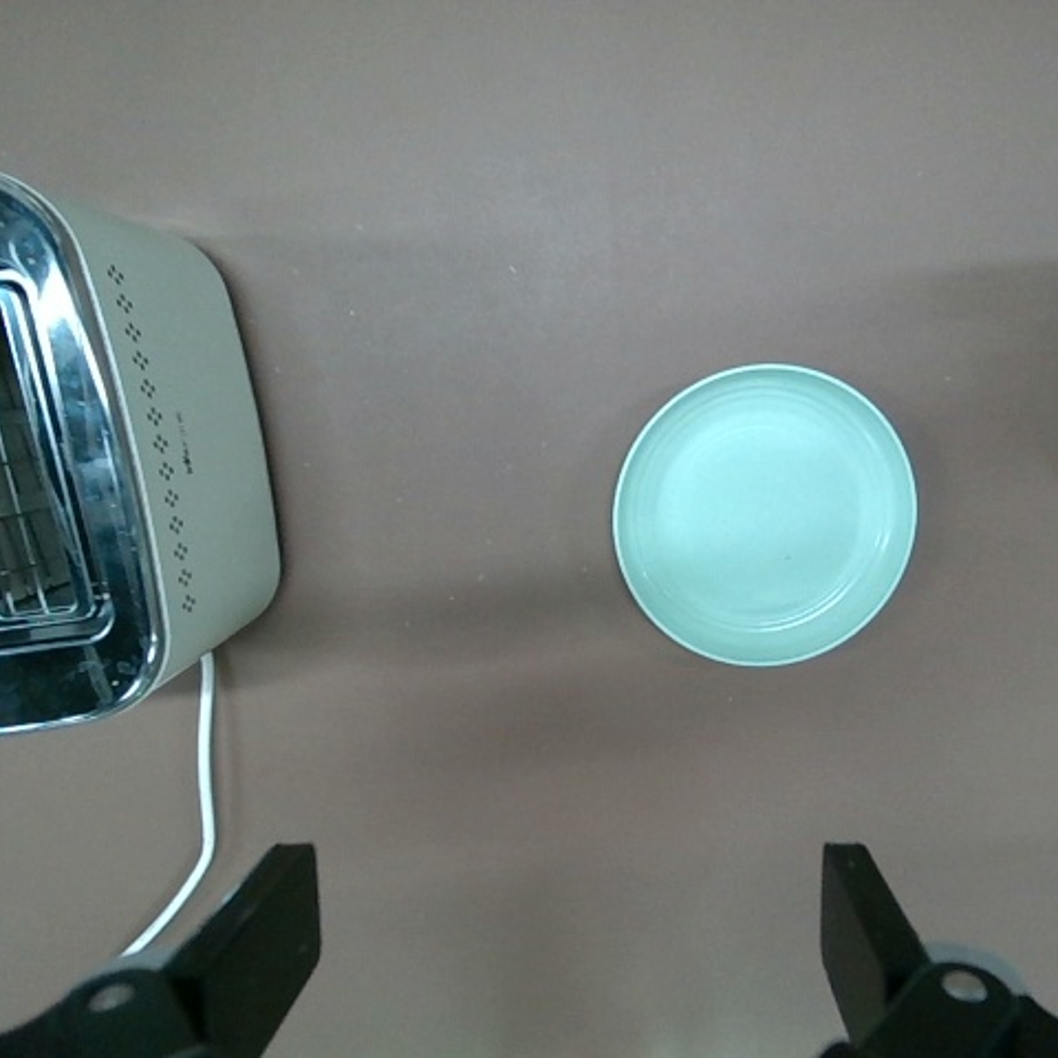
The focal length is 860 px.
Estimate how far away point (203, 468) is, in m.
0.45
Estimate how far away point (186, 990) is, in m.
0.11
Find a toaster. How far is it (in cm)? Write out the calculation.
Pixel: (87, 430)
Endpoints: (96, 210), (96, 717)
Size in the image = 717 - 210 = 507 px
Real size ≈ 23.8 cm
Distance from the camera = focal length × real size / size in the image = 860 × 23.8 / 507 = 40.4 cm
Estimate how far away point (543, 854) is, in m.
0.61
